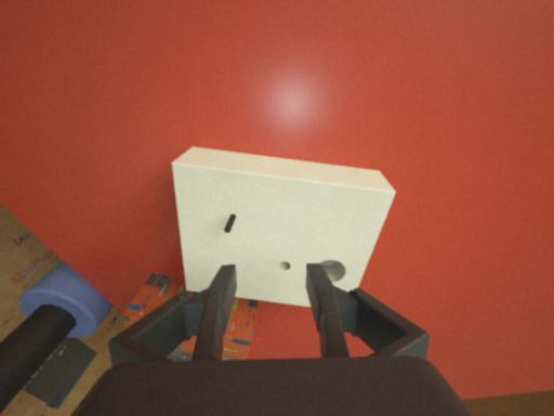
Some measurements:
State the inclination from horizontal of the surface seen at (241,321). around 90°
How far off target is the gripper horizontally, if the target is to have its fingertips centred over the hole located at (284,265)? around 1.0 inches
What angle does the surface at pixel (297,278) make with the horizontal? around 0°
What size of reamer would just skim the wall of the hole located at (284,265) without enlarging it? around 0.4 inches
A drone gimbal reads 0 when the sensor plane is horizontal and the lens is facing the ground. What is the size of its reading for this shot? around 30°
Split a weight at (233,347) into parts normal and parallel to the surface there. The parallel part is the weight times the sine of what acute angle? around 0°
